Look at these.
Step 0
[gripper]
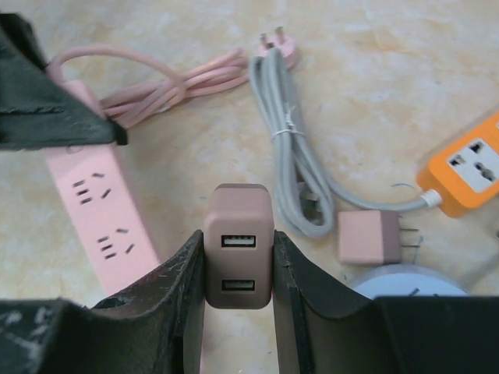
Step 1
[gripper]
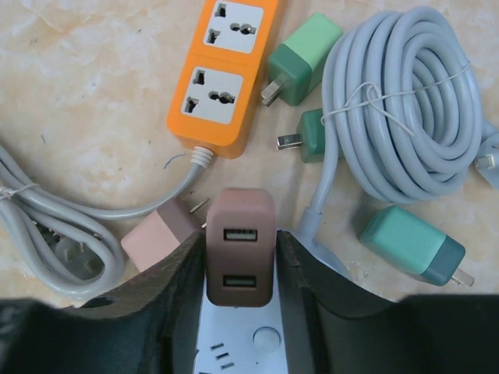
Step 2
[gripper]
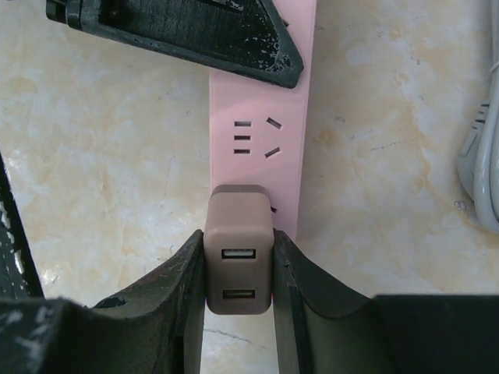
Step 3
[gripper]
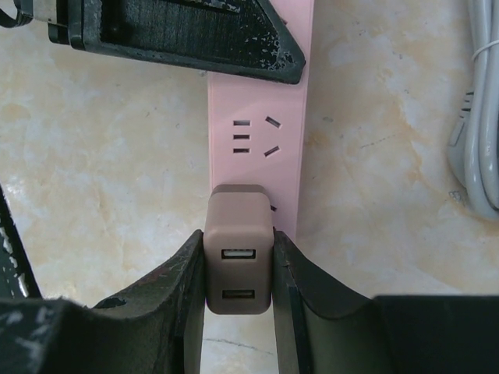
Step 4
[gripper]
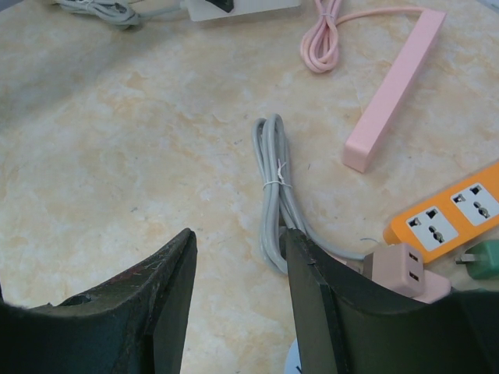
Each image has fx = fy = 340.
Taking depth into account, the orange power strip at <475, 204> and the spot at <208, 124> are 30.2 centimeters apart.
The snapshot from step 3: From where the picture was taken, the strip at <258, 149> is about 15.1 centimeters away.
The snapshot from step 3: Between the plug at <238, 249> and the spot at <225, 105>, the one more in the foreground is the plug at <238, 249>.
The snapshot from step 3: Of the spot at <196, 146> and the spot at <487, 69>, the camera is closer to the spot at <487, 69>.
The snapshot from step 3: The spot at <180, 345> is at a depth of 6.9 centimeters.
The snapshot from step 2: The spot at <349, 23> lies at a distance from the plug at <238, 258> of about 16.7 centimeters.
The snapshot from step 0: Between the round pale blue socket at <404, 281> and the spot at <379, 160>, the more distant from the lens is the spot at <379, 160>.
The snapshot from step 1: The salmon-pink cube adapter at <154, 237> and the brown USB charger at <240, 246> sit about 10.0 centimeters from each other.
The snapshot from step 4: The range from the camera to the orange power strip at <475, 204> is 30.7 centimeters.
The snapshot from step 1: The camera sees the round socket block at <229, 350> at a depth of 18.0 centimeters.
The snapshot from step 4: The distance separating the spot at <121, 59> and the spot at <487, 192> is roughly 49.6 centimeters.
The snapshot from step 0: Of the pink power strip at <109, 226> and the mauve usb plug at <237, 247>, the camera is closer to the mauve usb plug.
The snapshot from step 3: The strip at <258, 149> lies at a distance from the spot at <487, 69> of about 12.3 centimeters.
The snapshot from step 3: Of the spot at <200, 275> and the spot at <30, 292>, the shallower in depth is the spot at <200, 275>.
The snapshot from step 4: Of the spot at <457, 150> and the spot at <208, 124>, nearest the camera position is the spot at <457, 150>.
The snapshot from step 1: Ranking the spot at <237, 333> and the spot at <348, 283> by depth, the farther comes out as the spot at <237, 333>.
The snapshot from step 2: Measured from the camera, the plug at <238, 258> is 12.4 centimeters away.
